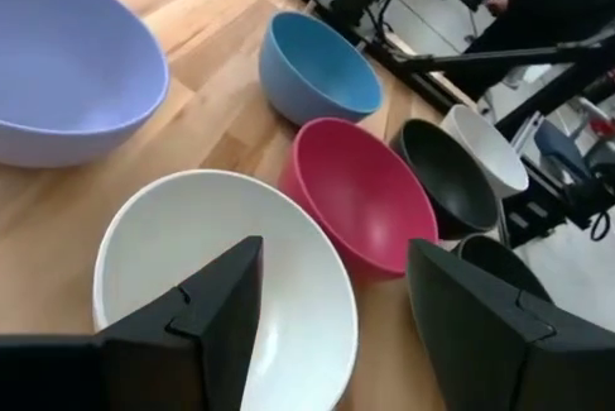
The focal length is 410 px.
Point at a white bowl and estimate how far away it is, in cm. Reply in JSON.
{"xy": [466, 125], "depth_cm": 61.8}
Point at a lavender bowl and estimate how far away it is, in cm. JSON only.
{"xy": [33, 77], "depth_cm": 29.7}
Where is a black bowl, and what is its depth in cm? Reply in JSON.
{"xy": [443, 165], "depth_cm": 52.4}
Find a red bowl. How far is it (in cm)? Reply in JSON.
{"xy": [347, 178], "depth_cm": 41.6}
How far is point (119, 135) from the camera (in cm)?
23.9
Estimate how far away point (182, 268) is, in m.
0.27
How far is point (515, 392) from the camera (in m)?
0.06
